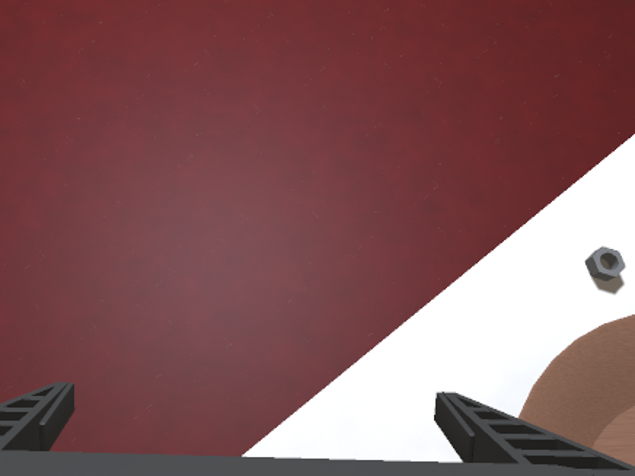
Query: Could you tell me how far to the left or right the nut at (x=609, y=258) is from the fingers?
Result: 24 cm to the right.
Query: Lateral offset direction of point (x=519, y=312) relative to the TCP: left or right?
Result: Right.
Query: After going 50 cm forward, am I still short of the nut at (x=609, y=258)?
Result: No.
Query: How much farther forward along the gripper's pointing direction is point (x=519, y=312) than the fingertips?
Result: ~23 cm.
